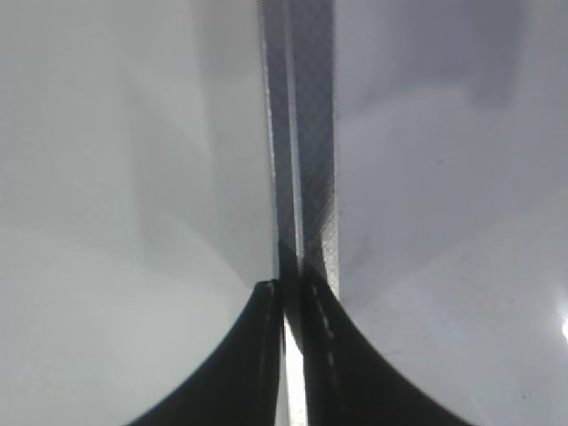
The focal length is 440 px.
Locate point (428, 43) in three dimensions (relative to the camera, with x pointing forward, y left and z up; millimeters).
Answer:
(105, -34, 37)

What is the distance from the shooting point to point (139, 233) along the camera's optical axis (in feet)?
0.396

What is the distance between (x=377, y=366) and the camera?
78mm

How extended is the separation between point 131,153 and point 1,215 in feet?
0.129

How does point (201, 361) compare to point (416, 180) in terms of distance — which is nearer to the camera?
point (416, 180)

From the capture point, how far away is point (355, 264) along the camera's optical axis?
120mm

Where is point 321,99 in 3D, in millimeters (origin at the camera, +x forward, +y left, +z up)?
(106, -9, 24)

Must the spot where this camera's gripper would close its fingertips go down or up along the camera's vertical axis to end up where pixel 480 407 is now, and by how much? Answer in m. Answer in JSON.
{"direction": "down", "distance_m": 0.031}

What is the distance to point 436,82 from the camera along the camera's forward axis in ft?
0.353

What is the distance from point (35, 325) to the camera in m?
0.129

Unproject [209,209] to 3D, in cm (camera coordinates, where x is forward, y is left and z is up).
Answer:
(11.9, 2.0, -0.3)

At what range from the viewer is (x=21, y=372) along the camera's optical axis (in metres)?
0.134

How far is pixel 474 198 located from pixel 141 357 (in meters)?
0.107

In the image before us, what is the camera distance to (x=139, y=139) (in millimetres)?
112

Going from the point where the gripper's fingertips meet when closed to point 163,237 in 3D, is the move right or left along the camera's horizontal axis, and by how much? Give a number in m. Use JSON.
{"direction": "left", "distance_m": 0.036}

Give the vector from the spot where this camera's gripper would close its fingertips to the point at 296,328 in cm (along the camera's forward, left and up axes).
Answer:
(0.6, -0.1, -0.2)

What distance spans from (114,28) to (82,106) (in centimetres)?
2.1

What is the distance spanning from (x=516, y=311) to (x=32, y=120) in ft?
0.464

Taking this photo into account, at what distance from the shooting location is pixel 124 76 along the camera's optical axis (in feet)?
0.352

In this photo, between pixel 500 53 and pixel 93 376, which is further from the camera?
pixel 93 376

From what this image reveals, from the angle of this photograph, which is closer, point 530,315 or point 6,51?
point 6,51

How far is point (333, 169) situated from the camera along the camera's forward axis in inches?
4.38

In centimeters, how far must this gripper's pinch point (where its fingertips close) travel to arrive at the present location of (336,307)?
2.4

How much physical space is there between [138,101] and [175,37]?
0.018m
